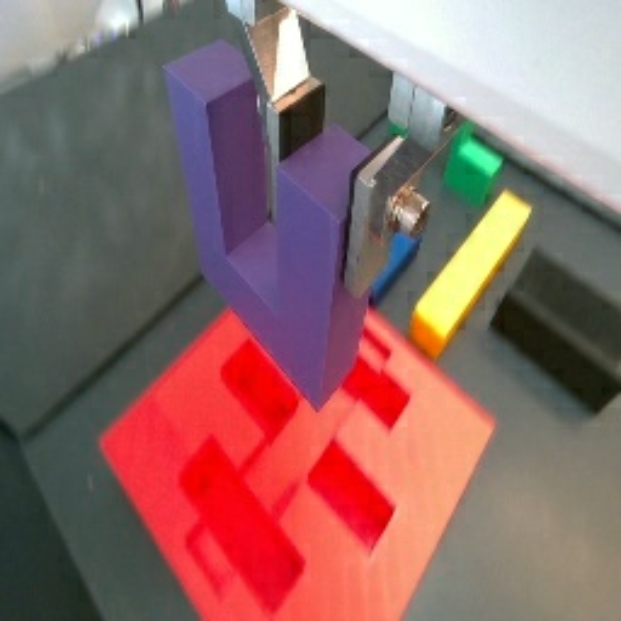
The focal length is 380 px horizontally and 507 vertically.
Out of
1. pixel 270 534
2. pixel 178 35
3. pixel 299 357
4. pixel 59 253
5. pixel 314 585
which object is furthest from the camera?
pixel 178 35

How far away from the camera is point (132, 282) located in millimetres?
402

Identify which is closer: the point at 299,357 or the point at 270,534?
the point at 299,357

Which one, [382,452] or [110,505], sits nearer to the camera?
[382,452]

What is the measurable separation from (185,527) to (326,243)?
0.215m

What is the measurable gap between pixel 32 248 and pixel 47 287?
2.9cm

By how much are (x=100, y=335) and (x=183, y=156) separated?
25.5 cm

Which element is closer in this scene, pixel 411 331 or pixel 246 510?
pixel 246 510

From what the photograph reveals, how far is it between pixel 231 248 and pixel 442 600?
268mm

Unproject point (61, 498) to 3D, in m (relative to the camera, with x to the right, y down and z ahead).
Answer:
(-0.214, 0.123, 0.333)

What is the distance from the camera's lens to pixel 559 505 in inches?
13.30

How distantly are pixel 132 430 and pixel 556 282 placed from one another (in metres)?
0.451

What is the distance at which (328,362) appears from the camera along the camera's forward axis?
0.588ft

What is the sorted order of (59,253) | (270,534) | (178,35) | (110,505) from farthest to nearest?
(178,35), (59,253), (110,505), (270,534)

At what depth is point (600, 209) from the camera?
0.506 metres

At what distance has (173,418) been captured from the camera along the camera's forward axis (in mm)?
312

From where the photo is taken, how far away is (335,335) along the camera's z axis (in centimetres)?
16.9

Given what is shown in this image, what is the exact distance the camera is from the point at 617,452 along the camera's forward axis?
14.22 inches

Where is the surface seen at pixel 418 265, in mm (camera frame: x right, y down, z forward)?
(142, -44, 467)

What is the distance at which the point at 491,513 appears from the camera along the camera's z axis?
334 mm

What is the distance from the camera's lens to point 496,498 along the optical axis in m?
0.340

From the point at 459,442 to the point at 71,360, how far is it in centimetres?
36.5

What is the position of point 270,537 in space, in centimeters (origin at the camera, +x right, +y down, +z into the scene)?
(-2.4, 12.4, 27.8)
